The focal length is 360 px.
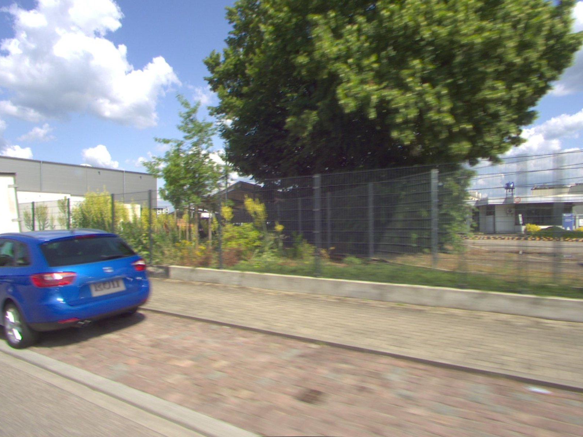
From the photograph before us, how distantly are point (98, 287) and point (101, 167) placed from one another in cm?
6185

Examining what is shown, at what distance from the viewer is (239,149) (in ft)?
54.7

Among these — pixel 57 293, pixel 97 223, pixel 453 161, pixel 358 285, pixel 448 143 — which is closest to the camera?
pixel 57 293

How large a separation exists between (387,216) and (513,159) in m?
6.32

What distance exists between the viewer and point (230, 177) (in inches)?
563

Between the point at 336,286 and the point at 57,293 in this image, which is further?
the point at 336,286

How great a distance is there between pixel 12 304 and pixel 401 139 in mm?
7944

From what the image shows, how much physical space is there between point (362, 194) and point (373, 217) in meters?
1.58

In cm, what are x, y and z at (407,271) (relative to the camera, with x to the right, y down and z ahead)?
(223, 97, 680)

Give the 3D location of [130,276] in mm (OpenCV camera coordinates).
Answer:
(-2291, 800, 5142)

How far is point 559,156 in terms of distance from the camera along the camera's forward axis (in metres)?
5.49

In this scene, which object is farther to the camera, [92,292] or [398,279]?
[398,279]

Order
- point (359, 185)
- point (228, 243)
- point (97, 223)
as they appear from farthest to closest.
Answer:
1. point (97, 223)
2. point (359, 185)
3. point (228, 243)

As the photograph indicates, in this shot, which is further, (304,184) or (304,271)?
(304,184)

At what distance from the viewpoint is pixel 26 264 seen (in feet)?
14.8

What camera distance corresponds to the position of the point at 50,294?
440 cm

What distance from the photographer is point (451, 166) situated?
9.83 metres

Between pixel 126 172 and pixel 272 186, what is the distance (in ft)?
163

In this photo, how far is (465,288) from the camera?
17.5 feet

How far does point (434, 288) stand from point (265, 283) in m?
3.28

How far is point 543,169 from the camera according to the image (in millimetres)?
5610

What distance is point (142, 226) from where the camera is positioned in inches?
522

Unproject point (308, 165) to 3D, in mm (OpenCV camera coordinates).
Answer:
(879, -2603, 18468)
